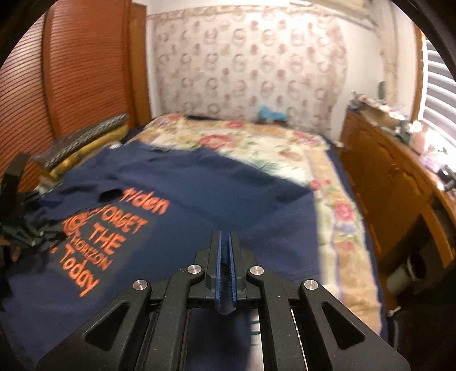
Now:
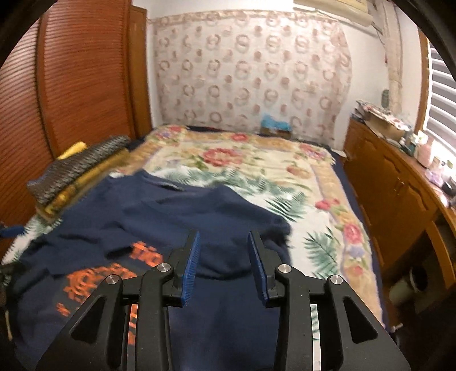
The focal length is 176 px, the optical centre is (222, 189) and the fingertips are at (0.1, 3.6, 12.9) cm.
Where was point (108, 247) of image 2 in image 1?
[102, 190]
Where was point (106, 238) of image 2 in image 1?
[100, 185]
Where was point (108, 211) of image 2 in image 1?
[105, 169]
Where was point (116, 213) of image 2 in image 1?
[112, 169]
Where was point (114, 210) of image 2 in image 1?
[110, 167]
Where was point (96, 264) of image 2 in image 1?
[90, 208]
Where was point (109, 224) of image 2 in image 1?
[104, 176]
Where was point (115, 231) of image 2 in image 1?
[109, 181]
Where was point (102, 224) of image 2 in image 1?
[99, 177]
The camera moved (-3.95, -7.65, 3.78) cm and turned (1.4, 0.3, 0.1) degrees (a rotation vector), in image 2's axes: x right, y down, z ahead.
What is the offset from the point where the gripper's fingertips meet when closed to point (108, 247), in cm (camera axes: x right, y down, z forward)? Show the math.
Match in image 1: (102, 190)
Lens distortion: too large to triangulate
Depth by eye ≈ 20.7 cm
Right of the camera ≈ -16.7 cm
Down from the camera ≈ 8.4 cm
From the fingertips = (right, down, depth) - fingertips = (-16.7, 8.4, 20.7) - (0.1, 3.6, 12.9) = (-16.8, 4.8, 7.8) cm
Between the fingers? no
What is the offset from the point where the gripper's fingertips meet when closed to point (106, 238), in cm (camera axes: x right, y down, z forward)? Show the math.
Match in image 1: (100, 185)
Lens distortion: too large to triangulate
Depth by eye ≈ 21.5 cm
Right of the camera ≈ -17.6 cm
Down from the camera ≈ 7.4 cm
From the fingertips = (right, down, depth) - fingertips = (-17.6, 7.4, 21.5) - (0.1, 3.6, 12.9) = (-17.7, 3.8, 8.6) cm
Between the fingers? no
